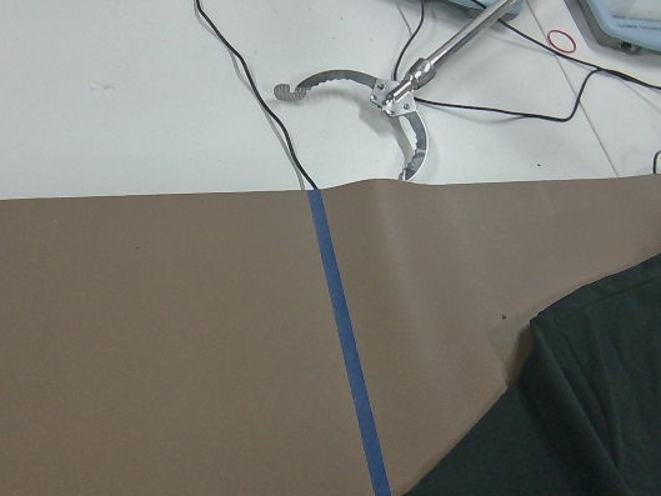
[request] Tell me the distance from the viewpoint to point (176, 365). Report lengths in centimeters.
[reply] Estimated at 34.8 centimeters.
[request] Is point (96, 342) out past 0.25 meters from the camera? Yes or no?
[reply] Yes.
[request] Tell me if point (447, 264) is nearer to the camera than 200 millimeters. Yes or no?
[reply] No.
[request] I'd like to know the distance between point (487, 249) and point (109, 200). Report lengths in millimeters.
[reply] roughly 277 millimeters
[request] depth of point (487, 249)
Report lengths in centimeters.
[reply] I'd estimate 44.6 centimeters.
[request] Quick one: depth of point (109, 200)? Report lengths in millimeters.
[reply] The camera is 389 millimeters from point (109, 200).
